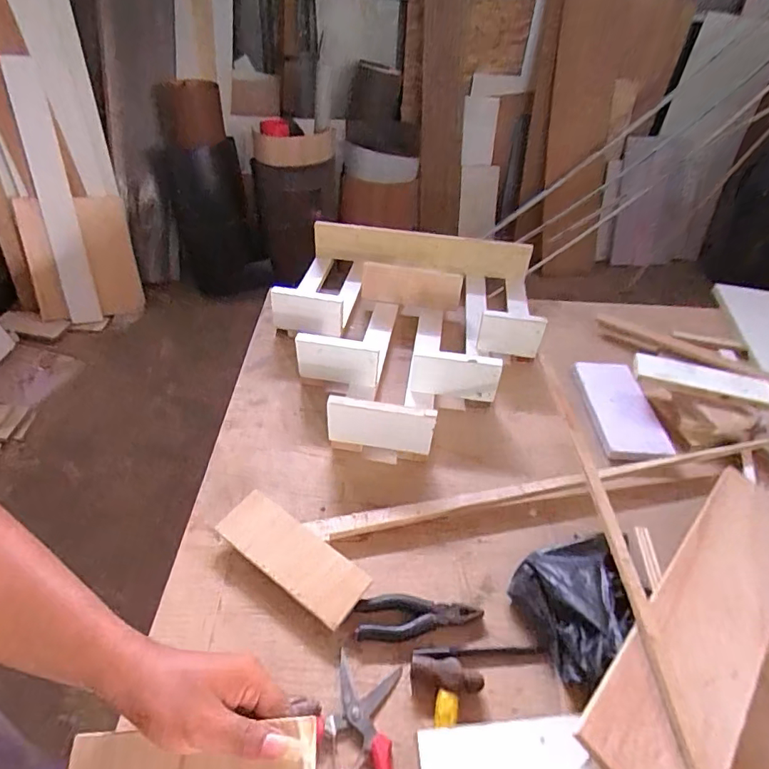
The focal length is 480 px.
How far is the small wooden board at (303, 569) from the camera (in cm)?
58.6
